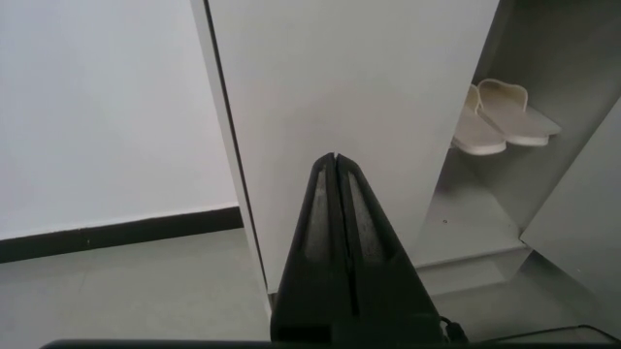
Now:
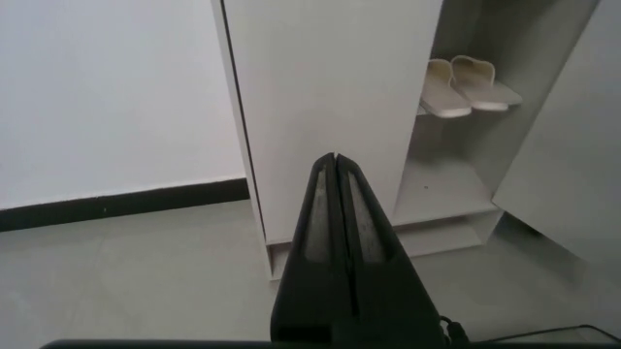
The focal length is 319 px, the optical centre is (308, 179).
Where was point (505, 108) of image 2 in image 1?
[545, 142]
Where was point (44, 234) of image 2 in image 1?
[21, 268]
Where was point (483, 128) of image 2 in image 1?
[510, 155]
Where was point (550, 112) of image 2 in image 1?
[601, 149]
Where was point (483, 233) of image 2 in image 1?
[508, 270]
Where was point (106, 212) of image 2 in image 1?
[90, 244]
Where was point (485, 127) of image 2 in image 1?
[513, 155]
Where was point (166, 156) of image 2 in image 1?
[155, 185]
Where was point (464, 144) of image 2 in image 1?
[486, 171]
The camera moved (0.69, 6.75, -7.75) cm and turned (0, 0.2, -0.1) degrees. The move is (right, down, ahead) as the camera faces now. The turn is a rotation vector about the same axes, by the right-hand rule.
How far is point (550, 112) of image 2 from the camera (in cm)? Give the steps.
In image 1: (601, 149)
Lens distortion: small
With the camera's turn undone = (601, 149) rotated by (0, -0.2, 0.1) degrees = (599, 150)
Parallax in x = 599 - 550 = 49 px
Pixels from centre = 599 - 308 = 291 px
Depth = (focal length * move right - pixels from centre * move ahead) / parallax = (319 * 0.69 - 291 * (-7.75)) / 49 = (220.11 - (-2255.25)) / 49 = 2475.36 / 49 = 50.5 cm
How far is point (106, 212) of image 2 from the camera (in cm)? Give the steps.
In image 1: (90, 244)
Lens distortion: small
With the camera's turn undone = (90, 244) rotated by (0, -0.2, 0.1) degrees = (88, 244)
Parallax in y = 244 - 212 = 32 px
Pixels from centre = 244 - 179 = 65 px
Depth = (focal length * move down - pixels from centre * move ahead) / parallax = (319 * 6.75 - 65 * (-7.75)) / 32 = (2153.25 - (-503.75)) / 32 = 2657 / 32 = 83.0 cm
